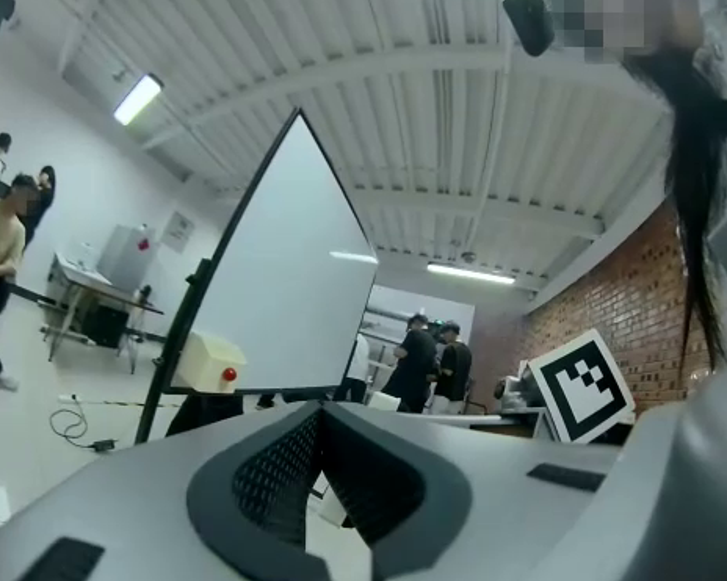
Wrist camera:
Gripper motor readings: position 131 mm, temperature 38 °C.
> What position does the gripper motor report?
131 mm
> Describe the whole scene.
A wide-angle camera looks out over a grey surface with a dark opening in the middle, into a room with a white ribbed ceiling and bright strip lights. A large whiteboard stands near the centre, with people standing on the left and behind it. On the right there is a brick wall and a tilted panel with a black-and-white pattern.
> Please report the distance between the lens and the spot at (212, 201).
11.6 feet
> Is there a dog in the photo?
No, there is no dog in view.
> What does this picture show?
It shows a wide-angle view of an indoor workspace with a whiteboard on a stand, a black-and-white square marker, and several people in the background.
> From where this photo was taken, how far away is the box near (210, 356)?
1.4 feet
